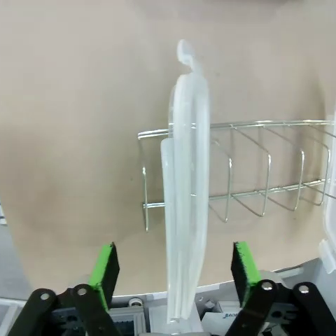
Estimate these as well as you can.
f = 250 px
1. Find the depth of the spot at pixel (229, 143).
30.0 centimetres.
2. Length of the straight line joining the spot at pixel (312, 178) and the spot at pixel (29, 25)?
42.6 centimetres.
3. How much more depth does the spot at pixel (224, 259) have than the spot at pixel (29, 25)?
11.6 centimetres.
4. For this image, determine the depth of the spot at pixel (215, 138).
29.6 centimetres.
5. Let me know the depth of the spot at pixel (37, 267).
31.6 centimetres.
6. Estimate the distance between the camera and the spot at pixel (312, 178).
33.1 centimetres.
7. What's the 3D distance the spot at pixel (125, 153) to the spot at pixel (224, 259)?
21.0 centimetres.
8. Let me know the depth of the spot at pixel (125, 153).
28.8 centimetres.
